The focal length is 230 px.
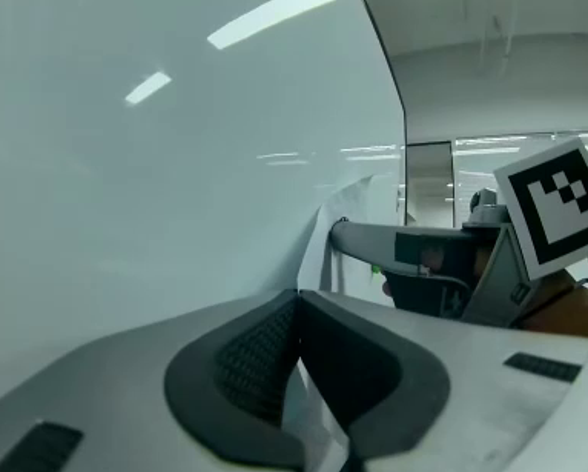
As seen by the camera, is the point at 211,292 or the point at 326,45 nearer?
the point at 211,292

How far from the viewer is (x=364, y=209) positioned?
0.27 metres

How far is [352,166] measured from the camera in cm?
23.1

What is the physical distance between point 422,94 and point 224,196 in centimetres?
301.2

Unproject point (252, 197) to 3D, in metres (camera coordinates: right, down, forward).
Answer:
(-0.021, -0.019, 0.114)

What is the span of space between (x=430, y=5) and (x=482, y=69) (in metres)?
0.97

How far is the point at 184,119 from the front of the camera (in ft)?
0.25

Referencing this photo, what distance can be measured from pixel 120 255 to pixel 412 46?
3.16 metres

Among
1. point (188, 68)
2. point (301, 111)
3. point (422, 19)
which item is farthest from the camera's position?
point (422, 19)

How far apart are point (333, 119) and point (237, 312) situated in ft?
0.56

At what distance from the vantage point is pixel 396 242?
6.12 inches

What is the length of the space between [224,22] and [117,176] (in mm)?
87

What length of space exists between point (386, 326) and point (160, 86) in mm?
117

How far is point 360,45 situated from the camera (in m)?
0.24

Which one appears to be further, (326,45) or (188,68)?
(326,45)

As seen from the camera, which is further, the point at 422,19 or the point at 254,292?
the point at 422,19

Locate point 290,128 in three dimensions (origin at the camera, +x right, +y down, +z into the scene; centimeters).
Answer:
(-0.2, -6.7, 13.4)

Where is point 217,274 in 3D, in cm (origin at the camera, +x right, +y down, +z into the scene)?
(-3.4, 1.8, 10.3)

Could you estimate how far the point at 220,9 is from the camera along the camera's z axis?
0.240ft

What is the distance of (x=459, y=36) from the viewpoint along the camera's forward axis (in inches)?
61.62

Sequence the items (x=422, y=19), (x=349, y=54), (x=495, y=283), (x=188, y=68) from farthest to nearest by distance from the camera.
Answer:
(x=422, y=19) → (x=349, y=54) → (x=495, y=283) → (x=188, y=68)

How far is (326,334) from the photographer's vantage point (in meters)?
0.10

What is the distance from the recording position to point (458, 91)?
1.91m
